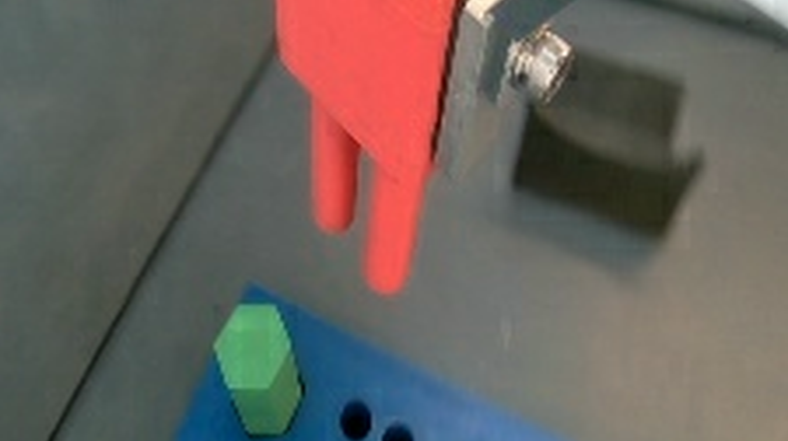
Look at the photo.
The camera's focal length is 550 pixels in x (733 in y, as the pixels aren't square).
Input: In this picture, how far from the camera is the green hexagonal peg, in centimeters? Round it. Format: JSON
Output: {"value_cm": 29}
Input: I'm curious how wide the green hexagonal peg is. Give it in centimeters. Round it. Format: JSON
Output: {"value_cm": 3}
